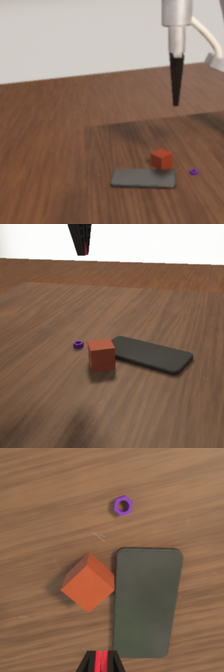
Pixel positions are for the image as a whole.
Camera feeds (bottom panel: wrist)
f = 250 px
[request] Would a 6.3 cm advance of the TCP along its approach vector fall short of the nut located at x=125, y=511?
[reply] yes
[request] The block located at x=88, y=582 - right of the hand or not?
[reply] no
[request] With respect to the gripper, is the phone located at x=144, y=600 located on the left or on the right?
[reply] right
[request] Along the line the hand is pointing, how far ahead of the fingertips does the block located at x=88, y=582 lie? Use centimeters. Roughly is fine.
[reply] 13
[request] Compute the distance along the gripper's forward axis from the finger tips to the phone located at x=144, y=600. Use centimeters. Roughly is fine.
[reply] 16
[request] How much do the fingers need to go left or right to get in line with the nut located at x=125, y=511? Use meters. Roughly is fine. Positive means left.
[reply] -0.02
